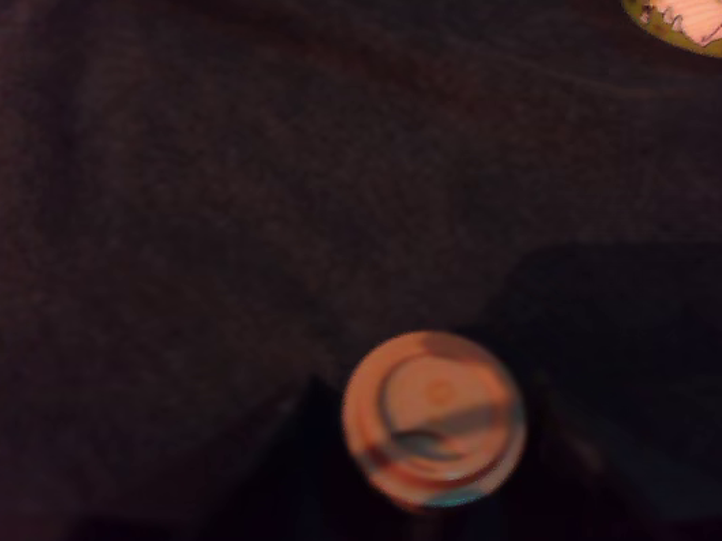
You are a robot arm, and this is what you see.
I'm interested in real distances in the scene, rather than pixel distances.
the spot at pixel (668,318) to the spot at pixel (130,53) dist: 19 centimetres
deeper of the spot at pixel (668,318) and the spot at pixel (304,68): the spot at pixel (304,68)
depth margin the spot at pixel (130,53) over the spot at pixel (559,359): 7 centimetres
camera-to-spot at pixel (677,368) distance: 14 centimetres
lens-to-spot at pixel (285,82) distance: 20 centimetres
